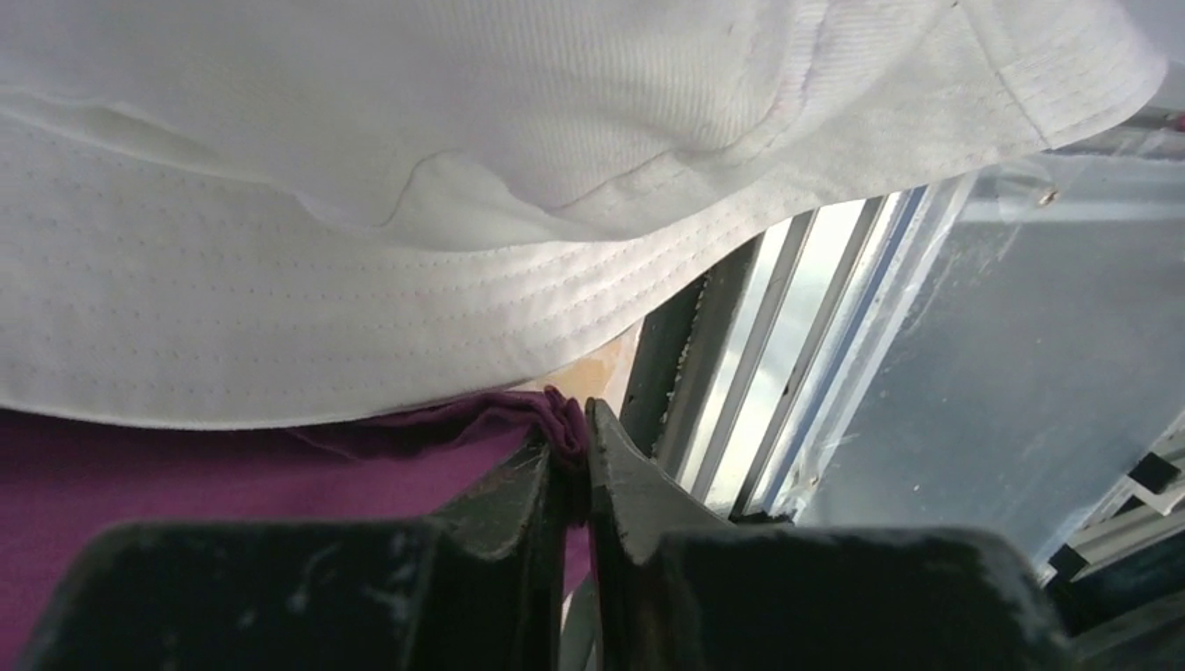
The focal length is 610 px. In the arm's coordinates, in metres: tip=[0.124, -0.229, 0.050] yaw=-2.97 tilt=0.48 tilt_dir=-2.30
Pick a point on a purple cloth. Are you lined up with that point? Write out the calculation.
Purple cloth: at (92, 475)
Going straight down, the gripper lands at: (576, 422)
Gap right in the picture ≈ -0.112 m
Gap up in the picture ≈ -0.010 m
Picture right, in the arm's axes = (cos(yaw), sin(yaw)) = (cos(-2.97), sin(-2.97)) = (-0.985, -0.171)
Picture up, in the arm's axes = (-sin(yaw), cos(yaw)) = (0.171, -0.985)
Move = gap right × picture right + gap up × picture up = -0.112 × (-0.985, -0.171) + (-0.010) × (0.171, -0.985) = (0.109, 0.029) m
New position = tip + move = (0.124, -0.229) + (0.109, 0.029) = (0.233, -0.200) m
Distance to move = √(0.109² + 0.029²) = 0.113 m
Lined up (within 0.02 m)? 0.113 ≥ 0.02, so no
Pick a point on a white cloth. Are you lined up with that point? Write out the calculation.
White cloth: at (355, 201)
Going straight down, the gripper lands at: (576, 422)
Gap right in the picture ≈ -0.039 m
Gap up in the picture ≈ 0.055 m
Picture right, in the arm's axes = (cos(yaw), sin(yaw)) = (cos(-2.97), sin(-2.97)) = (-0.985, -0.171)
Picture up, in the arm's axes = (-sin(yaw), cos(yaw)) = (0.171, -0.985)
Move = gap right × picture right + gap up × picture up = -0.039 × (-0.985, -0.171) + 0.055 × (0.171, -0.985) = (0.048, -0.048) m
New position = tip + move = (0.124, -0.229) + (0.048, -0.048) = (0.172, -0.277) m
Distance to move = √(0.048² + (-0.048)²) = 0.068 m
Lined up (within 0.02 m)? 0.068 ≥ 0.02, so no
